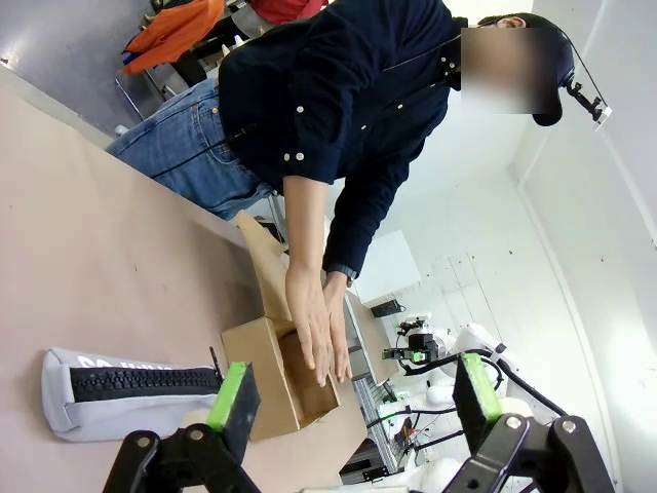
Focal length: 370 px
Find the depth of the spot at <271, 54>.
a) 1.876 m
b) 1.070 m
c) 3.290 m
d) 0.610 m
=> d
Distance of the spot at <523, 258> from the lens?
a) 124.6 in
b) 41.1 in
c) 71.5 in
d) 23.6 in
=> a
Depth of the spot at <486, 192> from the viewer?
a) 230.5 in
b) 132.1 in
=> b
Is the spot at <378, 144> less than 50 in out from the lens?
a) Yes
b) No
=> a
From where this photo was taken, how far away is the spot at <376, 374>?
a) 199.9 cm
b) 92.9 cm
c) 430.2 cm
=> a
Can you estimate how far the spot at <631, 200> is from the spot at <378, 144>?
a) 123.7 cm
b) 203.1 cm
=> b
